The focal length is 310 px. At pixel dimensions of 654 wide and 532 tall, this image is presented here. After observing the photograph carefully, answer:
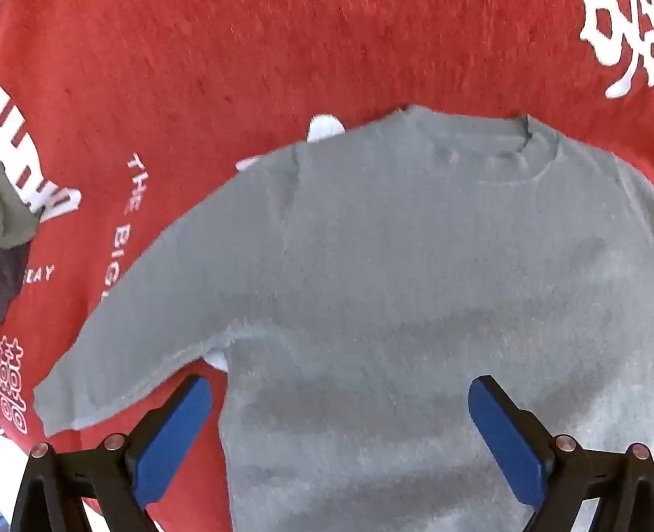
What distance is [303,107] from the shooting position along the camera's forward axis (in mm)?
226

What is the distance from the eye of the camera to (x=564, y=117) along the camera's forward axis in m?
0.181

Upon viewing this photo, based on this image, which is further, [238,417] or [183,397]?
[238,417]

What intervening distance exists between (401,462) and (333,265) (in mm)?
140

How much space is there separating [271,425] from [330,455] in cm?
4.4

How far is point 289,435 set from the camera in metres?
0.175

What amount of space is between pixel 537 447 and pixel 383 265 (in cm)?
15.9

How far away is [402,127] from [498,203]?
9.5 centimetres

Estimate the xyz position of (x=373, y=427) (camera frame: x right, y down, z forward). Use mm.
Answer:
(28, 97, 167)

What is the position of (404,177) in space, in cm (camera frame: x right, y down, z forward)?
(5.8, -6.8, 22.1)

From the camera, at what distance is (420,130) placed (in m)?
0.220

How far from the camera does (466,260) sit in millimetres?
192

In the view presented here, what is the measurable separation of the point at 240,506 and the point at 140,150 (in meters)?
0.329

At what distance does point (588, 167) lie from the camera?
0.605 ft

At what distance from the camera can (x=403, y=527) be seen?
0.129 meters

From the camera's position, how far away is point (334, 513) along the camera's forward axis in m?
0.146

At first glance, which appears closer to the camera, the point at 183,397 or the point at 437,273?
the point at 183,397

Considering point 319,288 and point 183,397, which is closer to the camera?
point 183,397

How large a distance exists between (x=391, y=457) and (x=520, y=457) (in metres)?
0.113

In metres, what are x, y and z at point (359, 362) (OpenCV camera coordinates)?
(0.021, 0.062, 0.189)

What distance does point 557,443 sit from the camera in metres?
0.056
